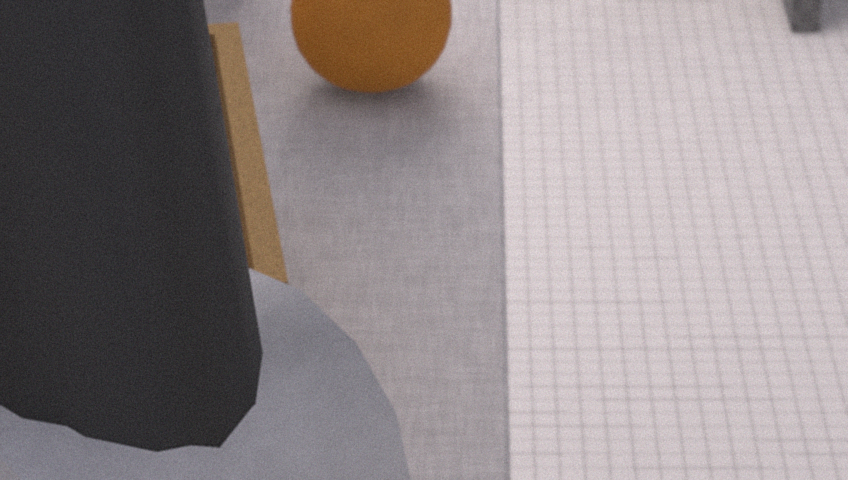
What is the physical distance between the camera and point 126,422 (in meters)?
0.469

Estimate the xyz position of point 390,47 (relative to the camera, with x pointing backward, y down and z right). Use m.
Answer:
(-0.960, -0.080, -0.014)

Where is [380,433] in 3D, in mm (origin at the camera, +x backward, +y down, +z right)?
(-508, 43, -10)

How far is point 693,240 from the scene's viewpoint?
2132mm

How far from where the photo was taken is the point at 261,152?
781 millimetres

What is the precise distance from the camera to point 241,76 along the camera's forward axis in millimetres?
834

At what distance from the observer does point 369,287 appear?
849 millimetres

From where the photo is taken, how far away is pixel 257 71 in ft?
3.333

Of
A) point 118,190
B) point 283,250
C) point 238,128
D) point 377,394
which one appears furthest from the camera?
point 283,250

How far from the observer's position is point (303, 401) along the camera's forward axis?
497mm

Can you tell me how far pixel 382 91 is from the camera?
3.235 ft

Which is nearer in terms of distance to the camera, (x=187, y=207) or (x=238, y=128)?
(x=187, y=207)

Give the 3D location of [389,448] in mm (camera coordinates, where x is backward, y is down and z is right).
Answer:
(-511, 46, -8)

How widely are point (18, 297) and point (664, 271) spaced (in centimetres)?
165.0

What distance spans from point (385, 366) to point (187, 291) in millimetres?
340

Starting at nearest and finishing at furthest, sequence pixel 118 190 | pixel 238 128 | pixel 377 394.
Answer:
pixel 118 190, pixel 377 394, pixel 238 128

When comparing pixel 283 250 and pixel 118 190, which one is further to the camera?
pixel 283 250

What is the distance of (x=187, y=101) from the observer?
0.457m

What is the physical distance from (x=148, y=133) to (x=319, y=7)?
51.7 cm

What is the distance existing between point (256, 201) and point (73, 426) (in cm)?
28.6

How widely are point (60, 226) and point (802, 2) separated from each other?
84.09 inches

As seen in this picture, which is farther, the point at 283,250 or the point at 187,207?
the point at 283,250

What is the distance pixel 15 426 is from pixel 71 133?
6.6 cm
